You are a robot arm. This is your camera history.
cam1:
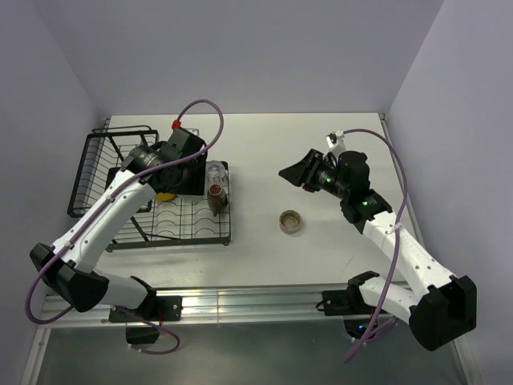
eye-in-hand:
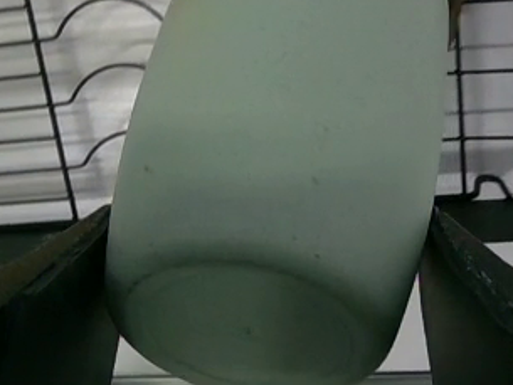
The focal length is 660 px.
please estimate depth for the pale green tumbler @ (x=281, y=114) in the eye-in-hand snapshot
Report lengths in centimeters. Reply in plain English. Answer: The pale green tumbler @ (x=281, y=114) in the eye-in-hand snapshot has a depth from the camera of 10.9 centimetres.
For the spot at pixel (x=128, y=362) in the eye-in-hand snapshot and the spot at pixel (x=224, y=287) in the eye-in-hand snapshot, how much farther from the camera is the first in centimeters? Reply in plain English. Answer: Depth-wise, the spot at pixel (x=128, y=362) in the eye-in-hand snapshot exceeds the spot at pixel (x=224, y=287) in the eye-in-hand snapshot by 33.4 centimetres.
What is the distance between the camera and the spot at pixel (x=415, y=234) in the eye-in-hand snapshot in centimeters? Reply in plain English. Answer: Along the camera's viewing axis, the spot at pixel (x=415, y=234) in the eye-in-hand snapshot is 11.6 centimetres out.
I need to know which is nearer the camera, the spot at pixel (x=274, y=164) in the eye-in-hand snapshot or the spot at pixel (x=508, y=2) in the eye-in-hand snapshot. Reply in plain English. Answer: Between the spot at pixel (x=274, y=164) in the eye-in-hand snapshot and the spot at pixel (x=508, y=2) in the eye-in-hand snapshot, the one that comes first in depth is the spot at pixel (x=274, y=164) in the eye-in-hand snapshot.
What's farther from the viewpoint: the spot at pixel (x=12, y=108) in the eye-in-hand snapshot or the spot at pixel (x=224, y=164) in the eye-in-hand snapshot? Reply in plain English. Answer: Out of the spot at pixel (x=12, y=108) in the eye-in-hand snapshot and the spot at pixel (x=224, y=164) in the eye-in-hand snapshot, the one further from the camera is the spot at pixel (x=12, y=108) in the eye-in-hand snapshot.
